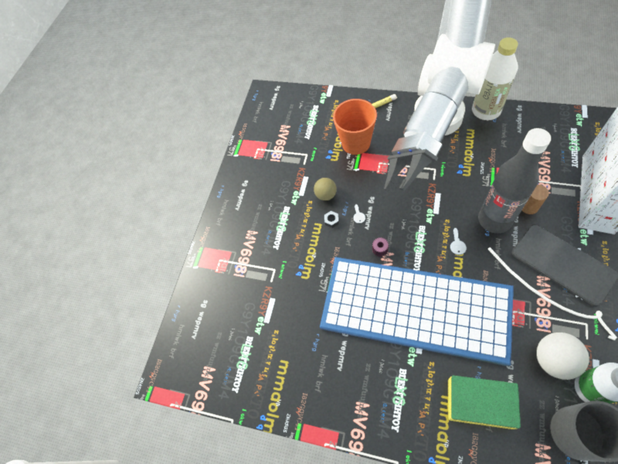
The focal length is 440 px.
Query: Along the viewing direction, how far away is the keyboard at 420,310? A rough figure will do.
Result: Approximately 28 in.
Query: farther from camera: the nut at 330,216 or the point at 441,1?
Result: The point at 441,1.
Query: Tell me which of the ball at 324,189 and the point at 58,342 sits nearer to the lens.
Result: The ball at 324,189.
Query: Tell which is farther away: the point at 527,7 or the point at 347,291.
Result: The point at 527,7.
Query: The point at 171,101 or the cylinder at 536,199, farther from camera?
Result: The point at 171,101.
